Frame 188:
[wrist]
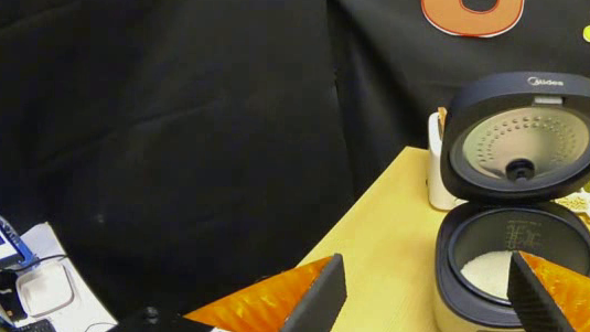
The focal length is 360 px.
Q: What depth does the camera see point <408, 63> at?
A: 86 cm, roughly.
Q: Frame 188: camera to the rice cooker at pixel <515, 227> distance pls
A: About 45 cm.
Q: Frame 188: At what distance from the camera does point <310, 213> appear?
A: Somewhere near 114 cm.
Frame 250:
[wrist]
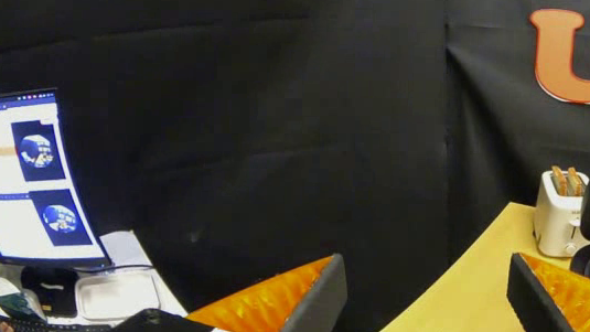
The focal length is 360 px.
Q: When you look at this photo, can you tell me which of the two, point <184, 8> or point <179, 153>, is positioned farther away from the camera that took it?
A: Point <179, 153>, it's more distant.
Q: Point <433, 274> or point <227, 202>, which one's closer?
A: Point <227, 202>.
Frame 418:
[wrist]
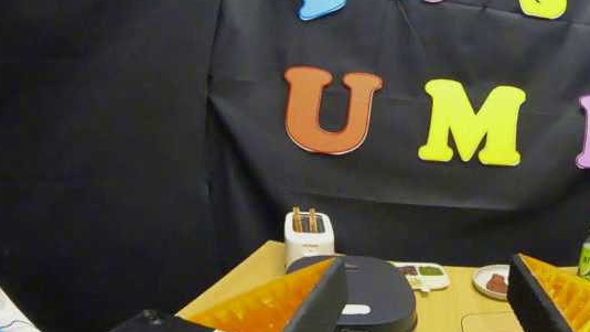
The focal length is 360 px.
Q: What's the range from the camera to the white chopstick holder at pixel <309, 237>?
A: Depth: 83 cm.
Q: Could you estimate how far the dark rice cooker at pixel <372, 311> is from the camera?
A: Somewhere near 45 cm.
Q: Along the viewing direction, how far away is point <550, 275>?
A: 10 cm, roughly.
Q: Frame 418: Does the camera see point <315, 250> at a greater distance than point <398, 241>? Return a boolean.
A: false
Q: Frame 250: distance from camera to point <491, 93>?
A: Roughly 86 cm.
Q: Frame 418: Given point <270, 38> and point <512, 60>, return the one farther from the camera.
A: Point <270, 38> is more distant.
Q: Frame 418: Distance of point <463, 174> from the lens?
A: 100 cm, roughly.
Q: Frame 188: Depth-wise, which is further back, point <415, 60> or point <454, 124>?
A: Point <415, 60> is the farther one.
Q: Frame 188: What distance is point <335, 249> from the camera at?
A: 62 cm.
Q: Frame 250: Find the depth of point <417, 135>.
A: About 96 cm from the camera.
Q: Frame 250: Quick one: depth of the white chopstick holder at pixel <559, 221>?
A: It's about 56 cm away.
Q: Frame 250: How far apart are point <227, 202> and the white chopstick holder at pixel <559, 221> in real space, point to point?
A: Looks like 70 cm.
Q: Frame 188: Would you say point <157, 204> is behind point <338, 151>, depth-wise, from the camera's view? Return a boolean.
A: false
